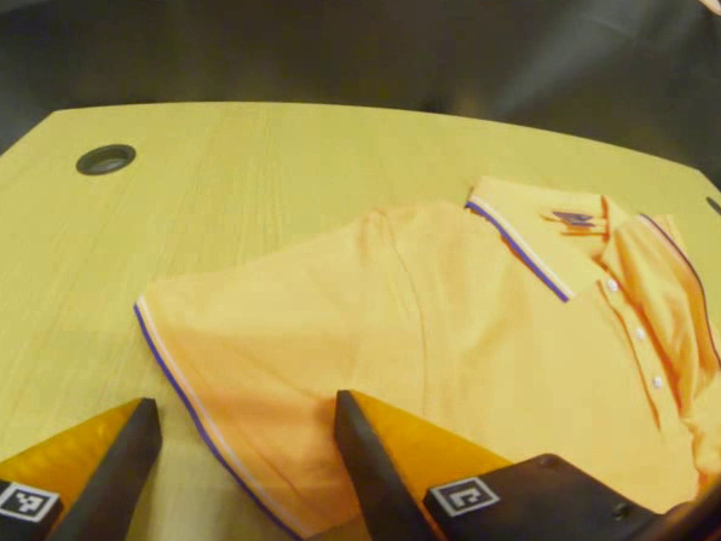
**Question:** Do you have the collar in sight? Write 1 for yes and 0 for no.
**Answer:** 1

**Question:** Say how far the surface at (15, 7) is from the surface at (71, 403). (Unit: centimeters) Use a full sentence.
**Answer:** The real-world distance between the surface at (15, 7) and the surface at (71, 403) is approximately 49.5cm.

**Question:** Depth comparison between the surface at (359, 97) and the sleeve at (219, 369): which is farther? Use a full sentence. Don't guess: give 'absent' if it isn't shown.
**Answer:** Depth comparison of the surface at (359, 97) and the sleeve at (219, 369): the farther is the surface at (359, 97).

